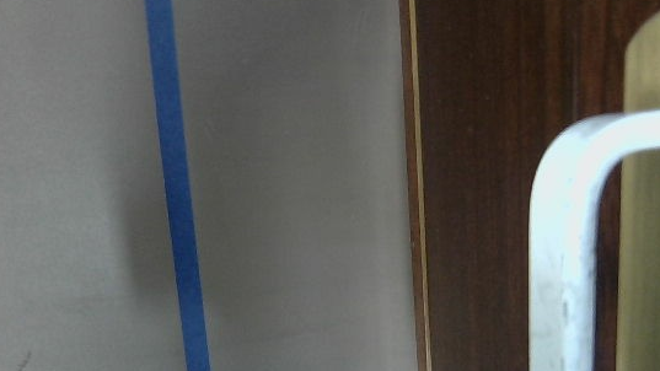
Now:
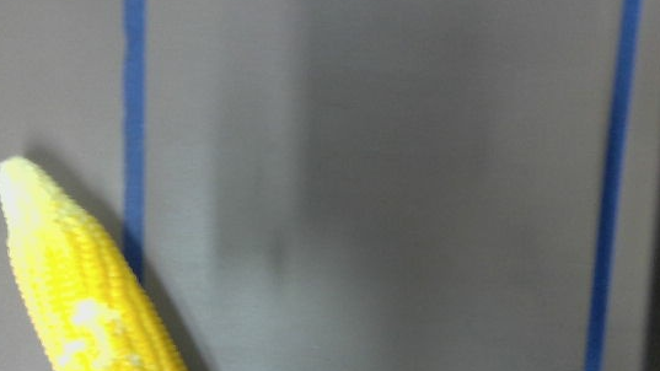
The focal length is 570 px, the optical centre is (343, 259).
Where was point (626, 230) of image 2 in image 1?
[208, 226]
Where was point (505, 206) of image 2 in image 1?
[34, 220]
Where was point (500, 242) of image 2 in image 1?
[40, 266]
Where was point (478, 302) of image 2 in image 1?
[29, 346]
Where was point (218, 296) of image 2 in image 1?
out of view
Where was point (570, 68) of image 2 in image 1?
[80, 30]
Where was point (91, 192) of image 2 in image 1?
out of view
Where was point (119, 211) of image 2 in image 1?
out of view
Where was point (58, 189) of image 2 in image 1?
out of view
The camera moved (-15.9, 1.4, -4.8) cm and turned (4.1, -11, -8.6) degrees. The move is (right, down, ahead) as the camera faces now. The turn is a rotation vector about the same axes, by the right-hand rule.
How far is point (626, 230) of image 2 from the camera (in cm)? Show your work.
Match in image 1: (208, 226)
Lens distortion: small
Corrected for the turn = (208, 226) rotated by (-4.1, 11, 8.6) degrees = (323, 256)
Disparity in x = 323 - 626 = -303 px
Pixels from centre = 323 - 343 = -20 px
Depth = (focal length × move right - pixels from centre × move ahead) / disparity = (570 × (-15.9) - (-20) × (-4.8)) / (-303) = (-9063 - 96) / (-303) = -9159 / (-303) = 30.2 cm
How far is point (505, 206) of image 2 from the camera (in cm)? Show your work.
Match in image 1: (34, 220)
Lens distortion: small
Corrected for the turn = (34, 220) rotated by (-4.1, 11, 8.6) degrees = (170, 228)
Disparity in x = 170 - 505 = -335 px
Pixels from centre = 170 - 343 = -173 px
Depth = (focal length × move right - pixels from centre × move ahead) / disparity = (570 × (-15.9) - (-173) × (-4.8)) / (-335) = (-9063 - 830.4) / (-335) = -9893.4 / (-335) = 29.5 cm
